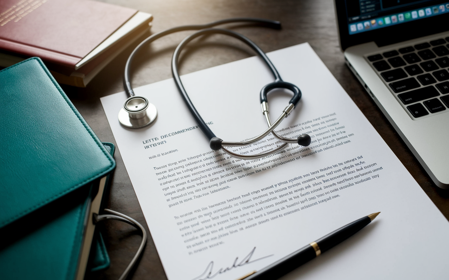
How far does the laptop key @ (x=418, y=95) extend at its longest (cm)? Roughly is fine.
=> 4 centimeters
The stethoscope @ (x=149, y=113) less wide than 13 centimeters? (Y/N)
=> N
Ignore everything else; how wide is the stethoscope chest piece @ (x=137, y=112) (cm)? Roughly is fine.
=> 4 centimeters
